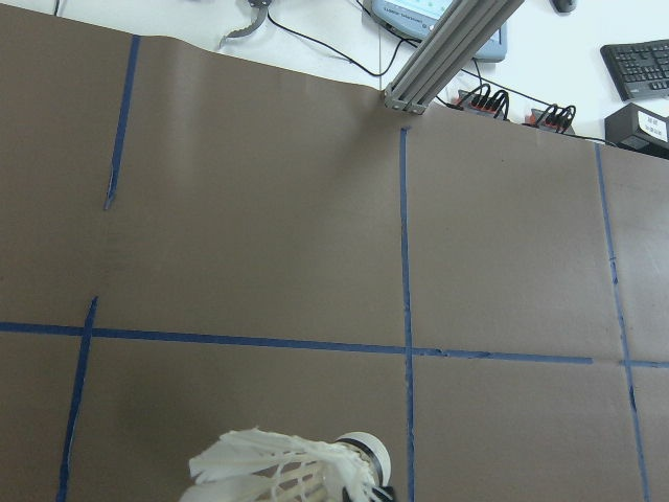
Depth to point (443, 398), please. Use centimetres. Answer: approx. 66 cm
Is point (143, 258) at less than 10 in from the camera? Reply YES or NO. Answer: NO
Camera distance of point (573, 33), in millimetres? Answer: approx. 1049 mm
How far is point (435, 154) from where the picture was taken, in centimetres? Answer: approx. 77 cm
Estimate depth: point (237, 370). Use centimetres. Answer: approx. 59 cm
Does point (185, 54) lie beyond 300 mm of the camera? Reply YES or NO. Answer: YES
